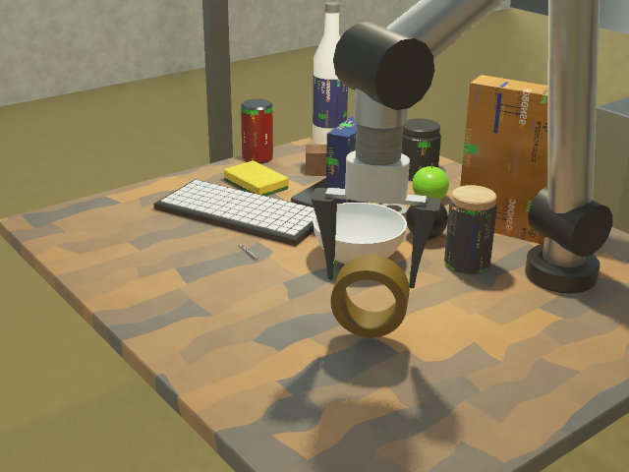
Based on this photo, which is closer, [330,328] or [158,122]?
[330,328]

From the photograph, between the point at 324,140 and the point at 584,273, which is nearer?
the point at 584,273

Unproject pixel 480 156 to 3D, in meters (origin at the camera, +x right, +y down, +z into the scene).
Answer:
(0.284, -0.136, 1.468)

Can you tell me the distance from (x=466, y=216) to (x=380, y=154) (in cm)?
31.8

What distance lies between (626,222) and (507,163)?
5.173 ft

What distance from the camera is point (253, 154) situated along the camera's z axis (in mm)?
1772

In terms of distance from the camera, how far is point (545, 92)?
1.377 m

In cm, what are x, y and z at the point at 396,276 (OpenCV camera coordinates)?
(11.0, 5.5, 114.8)

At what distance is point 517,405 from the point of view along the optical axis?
1.080 metres

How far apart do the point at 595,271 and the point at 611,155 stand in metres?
1.548

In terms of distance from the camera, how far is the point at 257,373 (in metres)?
1.134

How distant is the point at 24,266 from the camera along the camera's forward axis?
2.956 meters

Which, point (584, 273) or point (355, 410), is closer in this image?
point (355, 410)

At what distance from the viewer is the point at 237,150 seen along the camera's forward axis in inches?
155.65

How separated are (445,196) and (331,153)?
30.8 centimetres

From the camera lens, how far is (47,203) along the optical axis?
11.227 feet

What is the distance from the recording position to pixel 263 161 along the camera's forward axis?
1782mm

